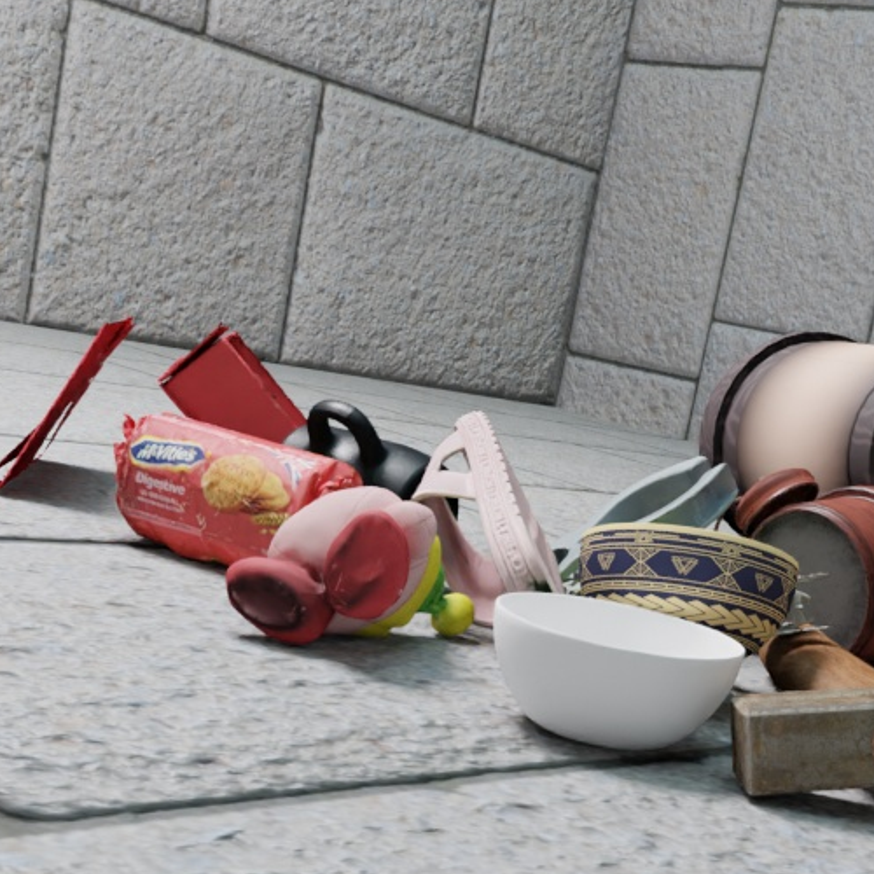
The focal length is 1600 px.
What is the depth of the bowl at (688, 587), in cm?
81.9
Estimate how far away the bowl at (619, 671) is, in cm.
72.2
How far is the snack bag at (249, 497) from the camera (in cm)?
93.4
